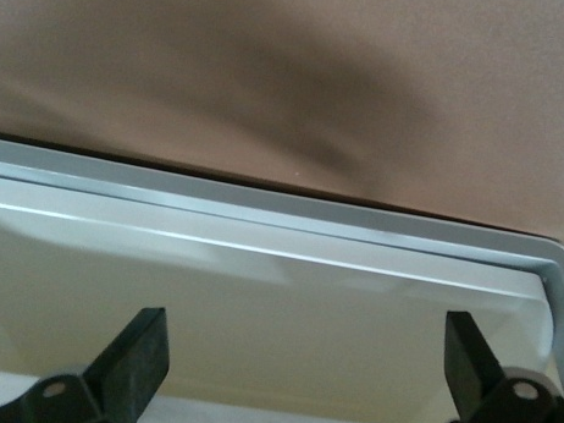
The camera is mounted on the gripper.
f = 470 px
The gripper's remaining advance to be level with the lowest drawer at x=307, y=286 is 3.2 centimeters.
